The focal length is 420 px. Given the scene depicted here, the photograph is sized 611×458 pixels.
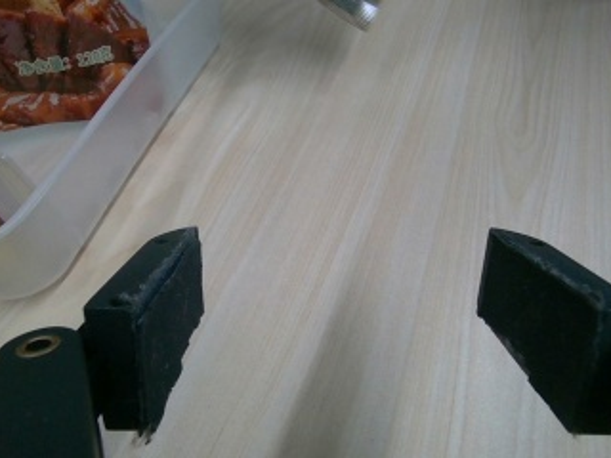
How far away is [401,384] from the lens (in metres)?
0.163

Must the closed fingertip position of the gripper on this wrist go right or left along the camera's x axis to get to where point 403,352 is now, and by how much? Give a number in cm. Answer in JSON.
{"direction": "right", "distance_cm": 3.1}

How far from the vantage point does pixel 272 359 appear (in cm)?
16.7

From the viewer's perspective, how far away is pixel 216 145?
231mm

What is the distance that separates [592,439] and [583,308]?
117 mm

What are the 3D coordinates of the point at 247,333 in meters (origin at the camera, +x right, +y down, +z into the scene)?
(-0.024, 0.043, 0.173)

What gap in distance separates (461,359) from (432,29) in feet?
0.800

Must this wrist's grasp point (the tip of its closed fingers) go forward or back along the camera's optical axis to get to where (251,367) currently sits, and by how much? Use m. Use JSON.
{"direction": "forward", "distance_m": 0.052}

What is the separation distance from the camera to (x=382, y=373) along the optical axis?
16.6 cm

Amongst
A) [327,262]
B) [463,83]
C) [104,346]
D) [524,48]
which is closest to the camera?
[104,346]

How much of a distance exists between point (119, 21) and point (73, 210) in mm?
97

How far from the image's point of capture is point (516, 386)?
16.4 cm

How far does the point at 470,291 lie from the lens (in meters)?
0.187

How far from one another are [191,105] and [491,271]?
20.7cm

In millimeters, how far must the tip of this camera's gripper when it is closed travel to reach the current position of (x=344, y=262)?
80

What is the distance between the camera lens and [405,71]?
0.276 meters

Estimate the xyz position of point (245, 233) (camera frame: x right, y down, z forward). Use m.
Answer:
(-0.029, 0.002, 0.200)

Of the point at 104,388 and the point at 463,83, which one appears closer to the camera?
the point at 104,388

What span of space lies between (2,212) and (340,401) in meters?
0.154

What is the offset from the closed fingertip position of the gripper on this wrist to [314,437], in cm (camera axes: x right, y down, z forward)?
(-0.6, 6.9, 3.8)

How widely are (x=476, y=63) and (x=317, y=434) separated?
0.839ft

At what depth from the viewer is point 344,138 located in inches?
9.37

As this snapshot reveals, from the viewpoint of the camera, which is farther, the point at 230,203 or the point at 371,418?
the point at 230,203

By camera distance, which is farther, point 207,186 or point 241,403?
point 207,186

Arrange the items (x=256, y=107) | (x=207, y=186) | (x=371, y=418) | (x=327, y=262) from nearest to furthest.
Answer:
(x=371, y=418)
(x=327, y=262)
(x=207, y=186)
(x=256, y=107)

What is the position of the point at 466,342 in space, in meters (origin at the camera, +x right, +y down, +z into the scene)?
(0.068, 0.048, 0.174)

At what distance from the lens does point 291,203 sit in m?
0.211
